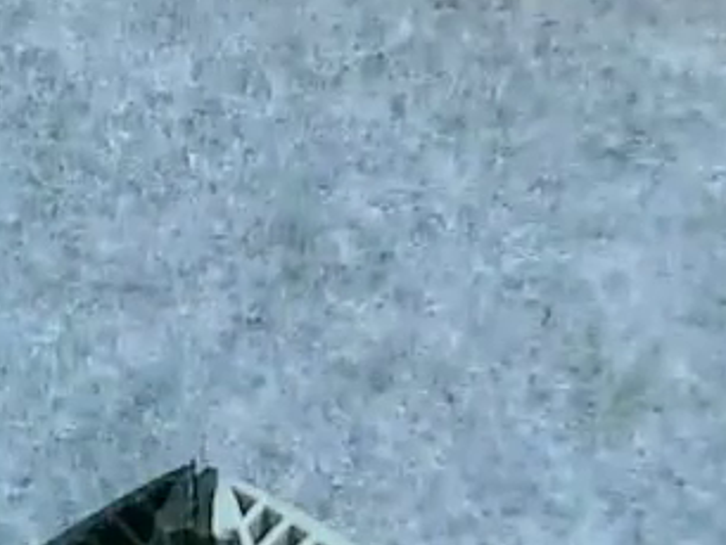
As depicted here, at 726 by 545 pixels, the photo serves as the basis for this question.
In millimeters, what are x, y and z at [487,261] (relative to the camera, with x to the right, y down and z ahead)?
(16, -1, 143)

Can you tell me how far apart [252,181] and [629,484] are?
62mm

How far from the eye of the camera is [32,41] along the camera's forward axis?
5.20 inches

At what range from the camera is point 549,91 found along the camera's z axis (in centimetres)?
14.6

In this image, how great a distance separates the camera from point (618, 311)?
5.65 inches

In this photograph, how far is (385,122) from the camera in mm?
144

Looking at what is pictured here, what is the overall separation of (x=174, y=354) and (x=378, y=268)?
2.9 cm

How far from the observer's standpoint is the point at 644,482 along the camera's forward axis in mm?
142

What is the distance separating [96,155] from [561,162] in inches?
2.40

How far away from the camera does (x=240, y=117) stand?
0.14 m

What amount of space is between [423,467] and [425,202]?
0.114 ft

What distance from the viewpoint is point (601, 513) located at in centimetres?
14.1

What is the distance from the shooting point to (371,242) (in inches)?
5.60

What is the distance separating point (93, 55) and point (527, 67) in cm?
5.7

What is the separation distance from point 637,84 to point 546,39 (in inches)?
0.51

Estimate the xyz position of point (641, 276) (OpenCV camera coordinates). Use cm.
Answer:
(3.6, 0.1, 14.4)

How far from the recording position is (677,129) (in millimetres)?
146

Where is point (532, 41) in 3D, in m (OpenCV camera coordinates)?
(0.022, -0.030, 0.146)
